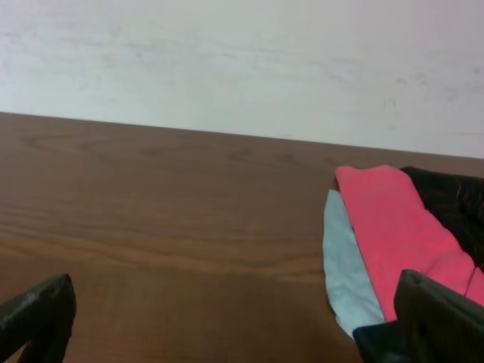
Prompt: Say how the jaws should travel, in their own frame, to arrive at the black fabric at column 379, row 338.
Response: right 11.8 centimeters, down 15.2 centimeters, forward 11.3 centimeters

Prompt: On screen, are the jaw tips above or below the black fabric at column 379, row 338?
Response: above

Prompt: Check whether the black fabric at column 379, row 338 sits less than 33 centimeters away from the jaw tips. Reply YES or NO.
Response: YES

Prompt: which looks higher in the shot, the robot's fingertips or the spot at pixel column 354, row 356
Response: the robot's fingertips

